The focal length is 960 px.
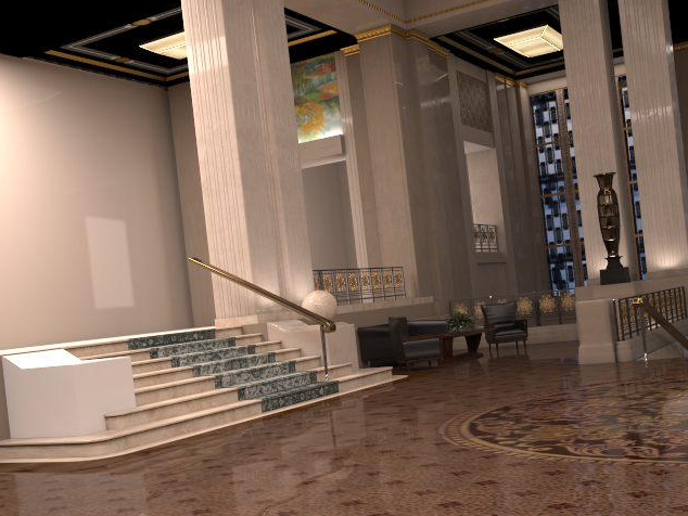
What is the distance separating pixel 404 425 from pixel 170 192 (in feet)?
46.2

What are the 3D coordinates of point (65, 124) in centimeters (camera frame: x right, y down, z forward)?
(-544, -262, 1856)

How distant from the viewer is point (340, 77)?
2013cm

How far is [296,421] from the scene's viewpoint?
9.32 meters

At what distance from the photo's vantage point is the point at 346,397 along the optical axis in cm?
1128

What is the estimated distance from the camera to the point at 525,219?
81.6 feet

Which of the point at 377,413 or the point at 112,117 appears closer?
the point at 377,413

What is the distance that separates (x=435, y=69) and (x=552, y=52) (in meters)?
4.25

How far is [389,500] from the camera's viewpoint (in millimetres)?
5134

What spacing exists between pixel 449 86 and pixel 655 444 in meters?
15.9

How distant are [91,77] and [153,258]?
3.95 m

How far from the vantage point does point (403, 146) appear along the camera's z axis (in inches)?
735

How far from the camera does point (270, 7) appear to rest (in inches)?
585

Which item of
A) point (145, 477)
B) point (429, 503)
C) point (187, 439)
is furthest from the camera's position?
point (187, 439)

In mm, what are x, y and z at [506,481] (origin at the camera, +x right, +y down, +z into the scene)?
(902, 1250, 5341)

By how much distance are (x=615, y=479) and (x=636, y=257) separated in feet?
66.6

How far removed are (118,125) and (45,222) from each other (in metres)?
3.22

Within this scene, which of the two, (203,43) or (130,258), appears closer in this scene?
(203,43)

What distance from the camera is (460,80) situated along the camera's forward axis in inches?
870

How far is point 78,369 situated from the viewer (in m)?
8.66

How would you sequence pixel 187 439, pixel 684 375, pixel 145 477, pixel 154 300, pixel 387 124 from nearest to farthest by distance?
pixel 145 477, pixel 187 439, pixel 684 375, pixel 387 124, pixel 154 300

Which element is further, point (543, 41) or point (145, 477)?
point (543, 41)

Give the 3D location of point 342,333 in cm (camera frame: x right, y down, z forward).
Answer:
(-3, 105, 1326)
